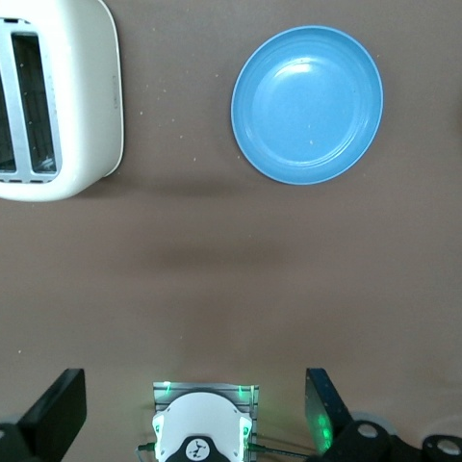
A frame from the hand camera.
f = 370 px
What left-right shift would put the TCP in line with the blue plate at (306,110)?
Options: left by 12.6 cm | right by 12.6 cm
right by 12.6 cm
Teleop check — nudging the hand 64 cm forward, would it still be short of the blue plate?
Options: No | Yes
No
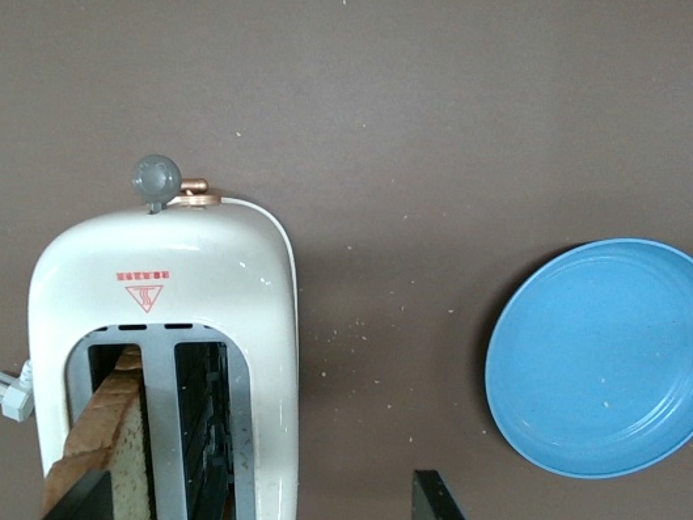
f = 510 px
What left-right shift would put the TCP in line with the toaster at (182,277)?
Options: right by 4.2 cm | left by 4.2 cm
left by 4.2 cm
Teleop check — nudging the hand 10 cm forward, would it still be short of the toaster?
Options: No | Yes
No
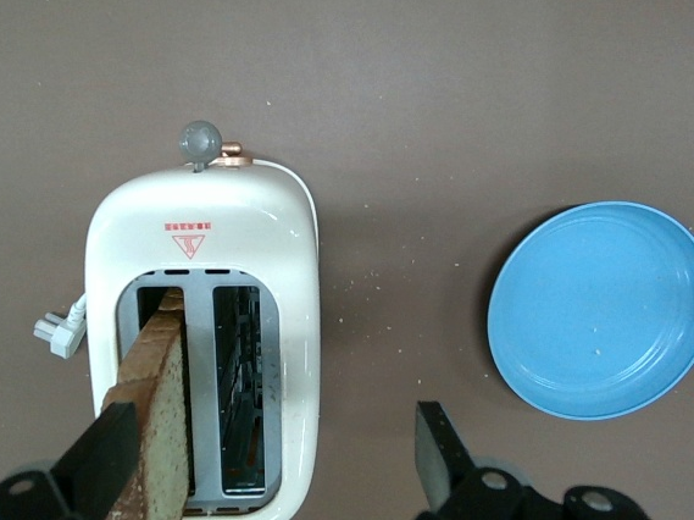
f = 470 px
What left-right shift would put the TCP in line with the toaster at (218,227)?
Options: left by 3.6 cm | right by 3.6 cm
left by 3.6 cm
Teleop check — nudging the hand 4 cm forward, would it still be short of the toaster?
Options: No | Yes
Yes
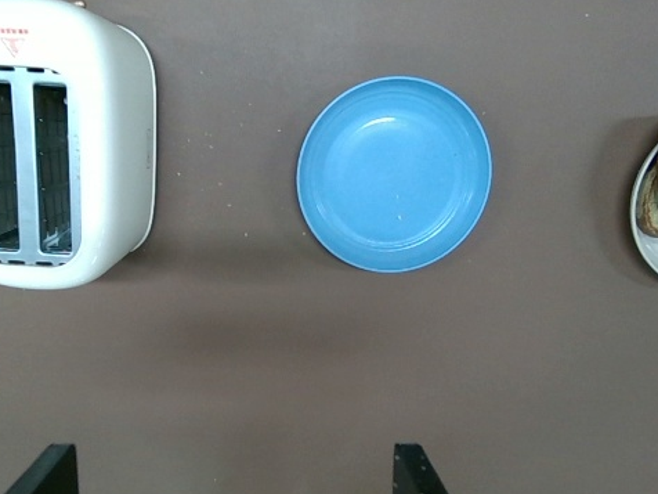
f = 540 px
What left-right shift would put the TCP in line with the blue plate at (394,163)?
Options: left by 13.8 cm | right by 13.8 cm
right by 13.8 cm
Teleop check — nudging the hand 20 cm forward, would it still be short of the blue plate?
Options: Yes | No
Yes
